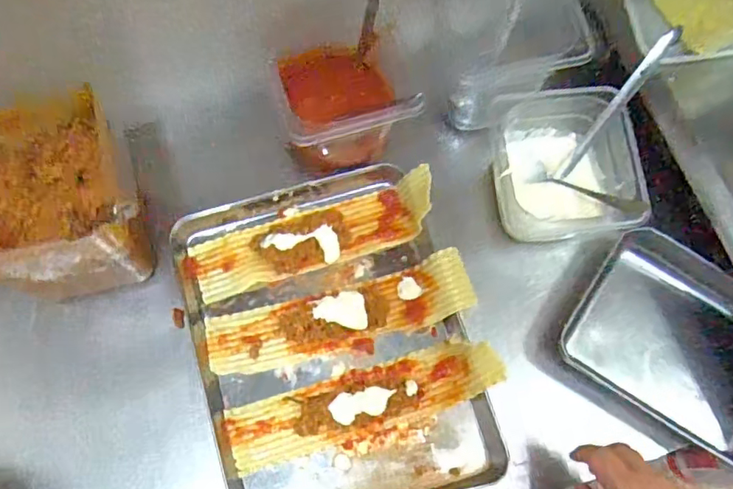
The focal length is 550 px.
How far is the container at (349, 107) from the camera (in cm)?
67.0
